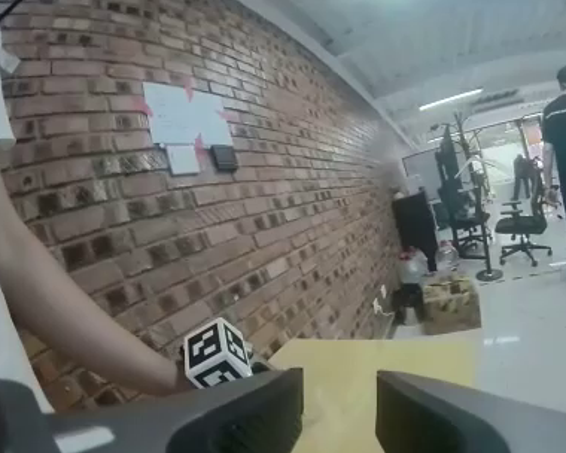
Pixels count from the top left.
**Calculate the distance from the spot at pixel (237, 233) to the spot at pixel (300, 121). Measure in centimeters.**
roughly 81.1 centimeters

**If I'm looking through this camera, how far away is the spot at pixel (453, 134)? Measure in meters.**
roughly 1.821 meters

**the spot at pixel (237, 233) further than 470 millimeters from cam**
yes

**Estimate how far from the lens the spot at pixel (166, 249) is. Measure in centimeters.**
roughly 57.2 centimeters

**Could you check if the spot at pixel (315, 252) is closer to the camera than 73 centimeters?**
no

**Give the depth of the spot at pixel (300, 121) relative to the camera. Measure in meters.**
roughly 1.236 meters

